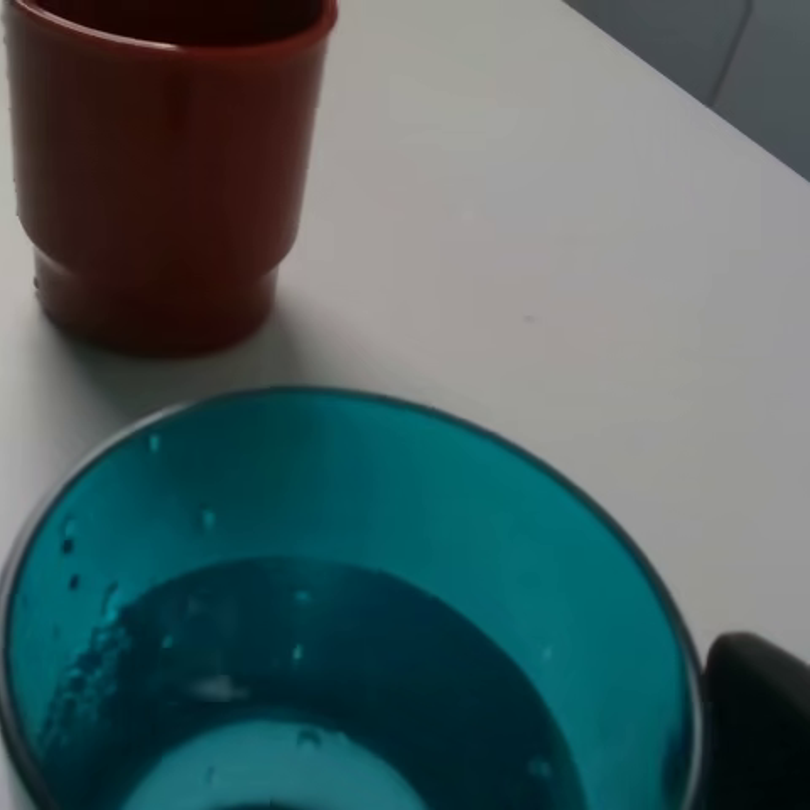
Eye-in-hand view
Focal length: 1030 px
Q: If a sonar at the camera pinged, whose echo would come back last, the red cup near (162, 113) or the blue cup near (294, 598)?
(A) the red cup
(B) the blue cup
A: A
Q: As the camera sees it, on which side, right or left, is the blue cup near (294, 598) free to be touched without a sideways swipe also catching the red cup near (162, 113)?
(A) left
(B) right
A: B
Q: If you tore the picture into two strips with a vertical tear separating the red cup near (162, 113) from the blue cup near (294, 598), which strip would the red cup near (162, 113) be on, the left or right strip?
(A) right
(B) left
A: B
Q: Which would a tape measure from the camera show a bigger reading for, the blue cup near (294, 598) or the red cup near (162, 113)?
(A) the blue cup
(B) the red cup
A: B
